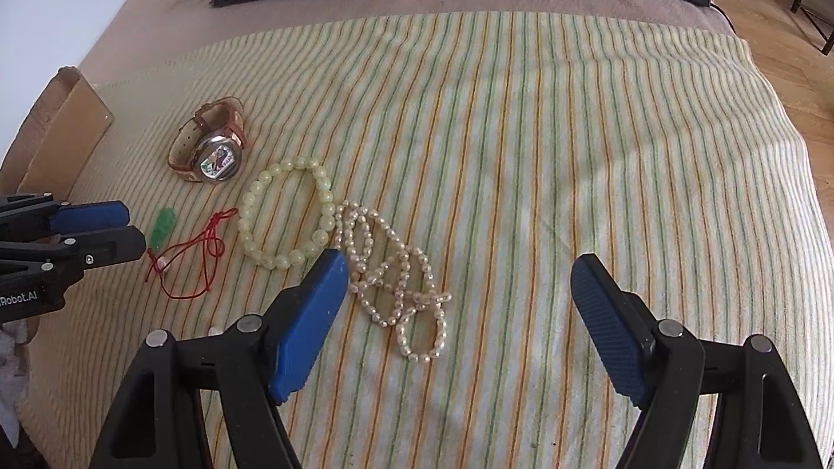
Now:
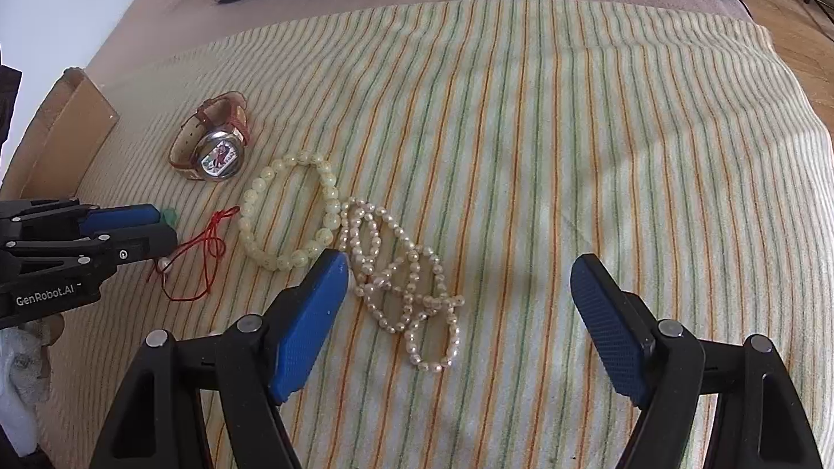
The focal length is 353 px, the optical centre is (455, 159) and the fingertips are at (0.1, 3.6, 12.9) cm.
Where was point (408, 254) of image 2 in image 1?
[399, 254]
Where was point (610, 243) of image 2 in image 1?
[586, 246]
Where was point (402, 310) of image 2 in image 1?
[394, 306]
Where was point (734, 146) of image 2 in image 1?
[708, 155]
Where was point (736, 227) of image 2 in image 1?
[707, 231]
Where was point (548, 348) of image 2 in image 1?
[528, 340]
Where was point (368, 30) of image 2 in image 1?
[361, 40]
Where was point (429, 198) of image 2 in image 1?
[418, 201]
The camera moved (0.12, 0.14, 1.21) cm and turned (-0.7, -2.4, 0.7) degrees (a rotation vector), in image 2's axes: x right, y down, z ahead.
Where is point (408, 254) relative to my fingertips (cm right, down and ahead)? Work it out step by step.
Match in image 1: (399, 254)
Lens distortion: small
With the camera's turn undone = (399, 254) rotated by (0.7, 2.4, -0.7) degrees = (415, 249)
Shift in x = 415 − 408 = 7 px, too small to triangulate
Depth ≈ 13.7 cm
Right of the camera = (x − centre x) × depth ÷ focal length = (408 − 455) × 13.7 ÷ 353 = -1.8 cm
Down from the camera = (y − centre y) × depth ÷ focal length = (254 − 159) × 13.7 ÷ 353 = 3.7 cm
Offset = (right, down, depth) − fingertips = (-1.8, 3.7, 13.7) − (0.1, 3.6, 12.9) = (-1.9, 0.1, 0.8) cm
Is that point where the fingertips would close? maybe
